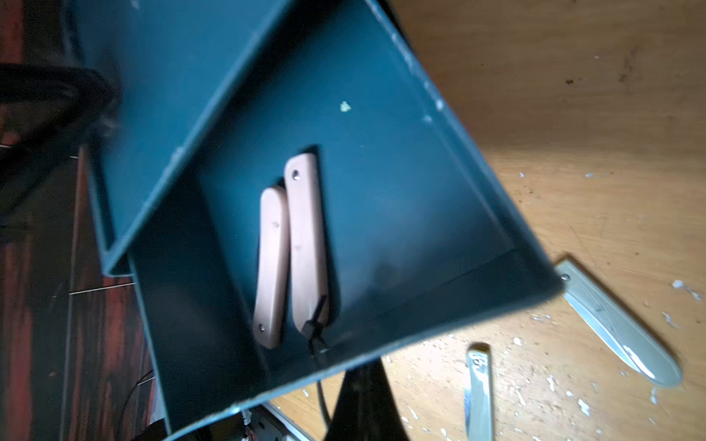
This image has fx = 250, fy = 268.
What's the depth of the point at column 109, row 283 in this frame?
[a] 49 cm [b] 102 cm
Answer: [a] 49 cm
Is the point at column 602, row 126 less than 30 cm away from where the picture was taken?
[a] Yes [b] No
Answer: [a] Yes
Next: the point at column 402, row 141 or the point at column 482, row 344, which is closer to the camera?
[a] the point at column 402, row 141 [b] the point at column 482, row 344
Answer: [a] the point at column 402, row 141
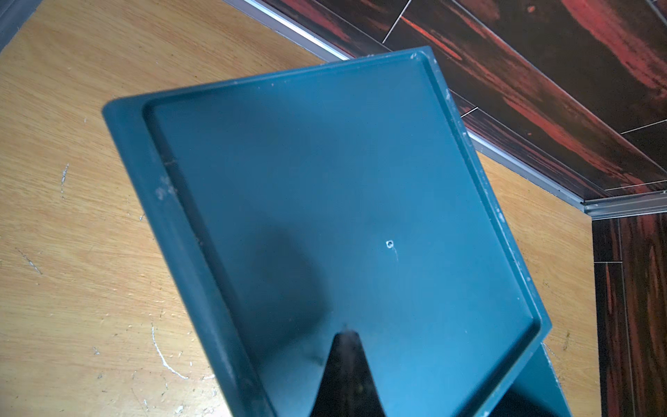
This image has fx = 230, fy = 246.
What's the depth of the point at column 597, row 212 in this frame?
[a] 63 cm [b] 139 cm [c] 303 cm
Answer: [a] 63 cm
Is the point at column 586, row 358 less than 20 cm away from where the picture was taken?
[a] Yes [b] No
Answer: [b] No
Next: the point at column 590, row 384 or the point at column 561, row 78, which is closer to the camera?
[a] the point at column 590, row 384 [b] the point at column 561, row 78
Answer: [b] the point at column 561, row 78
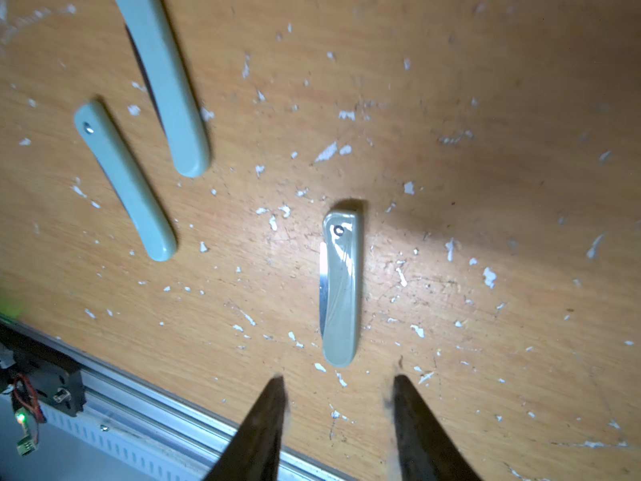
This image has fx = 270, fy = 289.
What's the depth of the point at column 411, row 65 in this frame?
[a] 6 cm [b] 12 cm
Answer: [b] 12 cm
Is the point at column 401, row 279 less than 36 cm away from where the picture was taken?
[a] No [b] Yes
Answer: [b] Yes
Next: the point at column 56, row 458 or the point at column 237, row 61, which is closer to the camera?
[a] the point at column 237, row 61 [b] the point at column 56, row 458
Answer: [a] the point at column 237, row 61
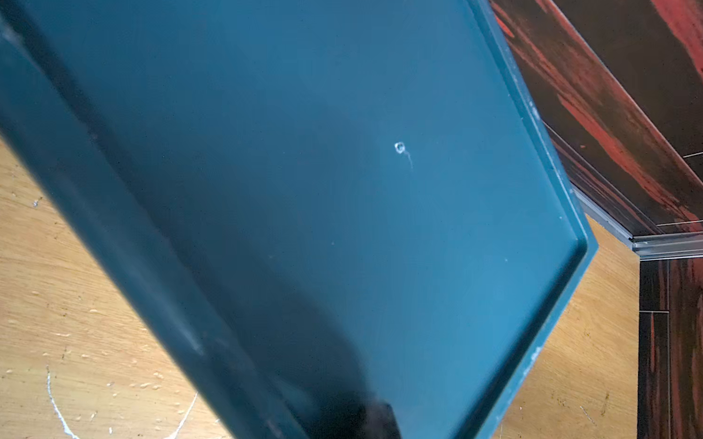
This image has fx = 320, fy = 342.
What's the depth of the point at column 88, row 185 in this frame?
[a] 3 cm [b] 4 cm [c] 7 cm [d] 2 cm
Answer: [c] 7 cm
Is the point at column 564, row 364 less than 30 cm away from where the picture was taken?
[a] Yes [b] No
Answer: [b] No
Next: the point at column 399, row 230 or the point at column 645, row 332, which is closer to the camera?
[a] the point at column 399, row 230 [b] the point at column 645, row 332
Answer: [a] the point at column 399, row 230
